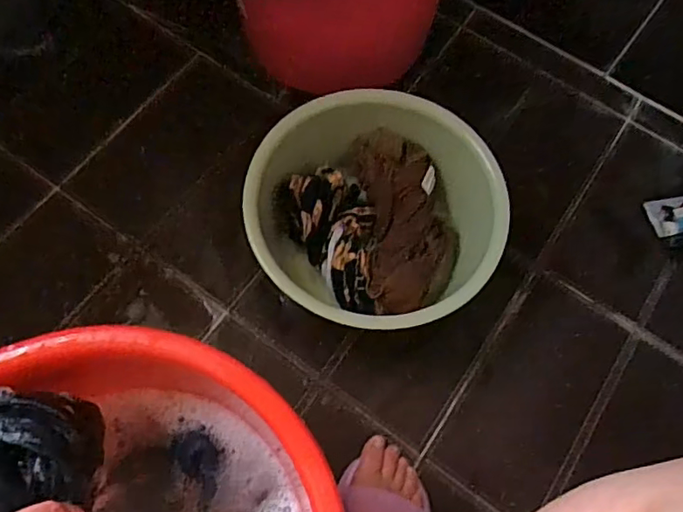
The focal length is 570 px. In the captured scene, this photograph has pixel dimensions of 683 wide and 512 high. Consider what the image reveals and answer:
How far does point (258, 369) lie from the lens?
28.10 inches

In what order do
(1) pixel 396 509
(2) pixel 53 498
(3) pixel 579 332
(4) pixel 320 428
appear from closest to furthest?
(2) pixel 53 498, (1) pixel 396 509, (4) pixel 320 428, (3) pixel 579 332

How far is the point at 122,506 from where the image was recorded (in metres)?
0.491

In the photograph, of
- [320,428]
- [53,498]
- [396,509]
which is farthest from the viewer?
[320,428]

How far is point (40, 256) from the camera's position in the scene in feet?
2.466

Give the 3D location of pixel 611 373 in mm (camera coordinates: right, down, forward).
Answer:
(358, 156, 752)

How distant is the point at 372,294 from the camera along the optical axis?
664mm

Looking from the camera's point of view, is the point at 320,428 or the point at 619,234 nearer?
the point at 320,428

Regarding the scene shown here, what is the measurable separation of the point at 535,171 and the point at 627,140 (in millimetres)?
168

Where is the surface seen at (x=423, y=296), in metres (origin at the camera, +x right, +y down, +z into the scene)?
(0.096, 0.048, 0.664)

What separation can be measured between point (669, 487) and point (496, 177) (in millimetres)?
450

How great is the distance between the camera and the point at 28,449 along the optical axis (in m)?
0.349

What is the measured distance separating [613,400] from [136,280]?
647 mm

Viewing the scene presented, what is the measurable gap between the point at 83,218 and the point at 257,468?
0.447m

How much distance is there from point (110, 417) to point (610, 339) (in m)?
0.616

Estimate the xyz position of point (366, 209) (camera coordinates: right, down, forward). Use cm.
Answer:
(3.4, -6.3, 76.3)

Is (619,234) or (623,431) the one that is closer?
(623,431)

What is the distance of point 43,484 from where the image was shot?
0.353 metres

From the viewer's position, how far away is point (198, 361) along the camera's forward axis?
42.1 centimetres

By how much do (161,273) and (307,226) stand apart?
8.21 inches

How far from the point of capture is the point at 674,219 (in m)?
0.835

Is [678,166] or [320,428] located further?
[678,166]

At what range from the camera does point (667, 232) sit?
0.828m
